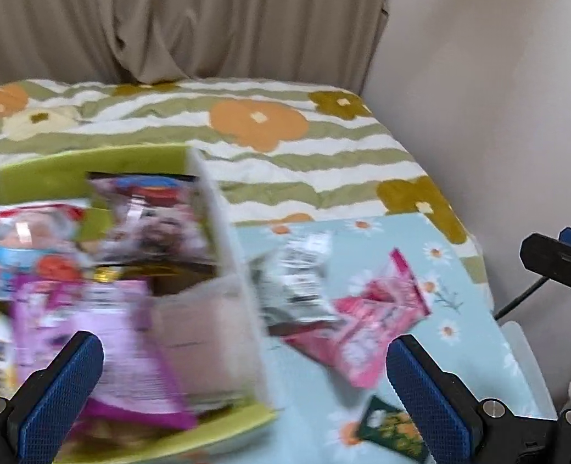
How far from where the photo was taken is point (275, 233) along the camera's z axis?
502 millimetres

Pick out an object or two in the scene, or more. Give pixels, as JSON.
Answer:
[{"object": "green bin", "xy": [93, 168]}]

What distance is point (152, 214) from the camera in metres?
0.277

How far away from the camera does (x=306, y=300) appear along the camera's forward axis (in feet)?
1.063

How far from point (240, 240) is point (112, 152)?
0.214 m

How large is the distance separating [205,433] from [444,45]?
4.247 ft

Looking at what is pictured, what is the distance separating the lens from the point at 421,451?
0.996 ft

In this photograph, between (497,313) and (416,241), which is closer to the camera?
(416,241)

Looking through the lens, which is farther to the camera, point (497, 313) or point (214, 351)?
point (497, 313)

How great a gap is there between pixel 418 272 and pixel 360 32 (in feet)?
4.113

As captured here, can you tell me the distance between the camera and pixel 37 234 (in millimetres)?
241

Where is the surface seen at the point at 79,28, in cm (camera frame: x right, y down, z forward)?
(-76.3, -80.4, 94.9)

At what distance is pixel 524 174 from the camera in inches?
30.75

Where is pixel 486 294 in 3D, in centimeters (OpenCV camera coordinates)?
(52.9, 15.4, 76.1)

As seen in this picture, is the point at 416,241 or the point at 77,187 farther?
the point at 416,241

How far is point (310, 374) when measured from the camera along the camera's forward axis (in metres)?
0.351

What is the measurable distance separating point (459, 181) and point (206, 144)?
2.660 feet

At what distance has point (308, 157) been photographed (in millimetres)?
953
